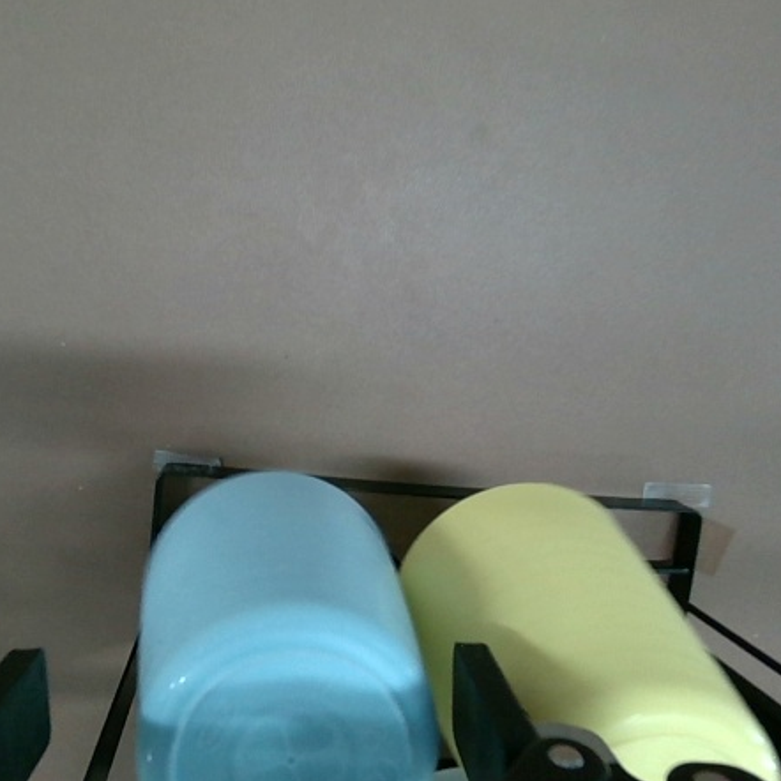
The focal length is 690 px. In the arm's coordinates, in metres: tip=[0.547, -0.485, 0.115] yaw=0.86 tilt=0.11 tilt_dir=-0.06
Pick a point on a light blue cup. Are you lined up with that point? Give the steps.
Light blue cup: at (285, 705)
Where the gripper would land: (254, 658)
Offset right in the picture ≈ 0.006 m
Offset up in the picture ≈ 0.004 m
Picture right, in the arm's axes = (cos(yaw), sin(yaw)) = (cos(0.86), sin(0.86)) = (0.652, 0.758)
Picture up, in the arm's axes = (-sin(yaw), cos(yaw)) = (-0.758, 0.652)
Move = offset right × picture right + offset up × picture up = 0.006 × (0.652, 0.758) + 0.004 × (-0.758, 0.652) = (0.001, 0.007) m
New position = tip + move = (0.547, -0.485) + (0.001, 0.007) = (0.548, -0.478) m
Length of the move = √(0.001² + 0.007²) = 0.007 m
Lined up (within 0.02 m)? 0.007 < 0.02, so yes
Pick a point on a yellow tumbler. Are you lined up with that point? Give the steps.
Yellow tumbler: at (525, 569)
Where the gripper would land: (254, 658)
Offset right in the picture ≈ 0.073 m
Offset up in the picture ≈ 0.012 m
Picture right, in the arm's axes = (cos(yaw), sin(yaw)) = (cos(0.86), sin(0.86)) = (0.652, 0.758)
Picture up, in the arm's axes = (-sin(yaw), cos(yaw)) = (-0.758, 0.652)
Move = offset right × picture right + offset up × picture up = 0.073 × (0.652, 0.758) + 0.012 × (-0.758, 0.652) = (0.038, 0.063) m
New position = tip + move = (0.547, -0.485) + (0.038, 0.063) = (0.585, -0.422) m
Length of the move = √(0.038² + 0.063²) = 0.074 m
Lined up (within 0.02 m)? 0.074 ≥ 0.02, so no
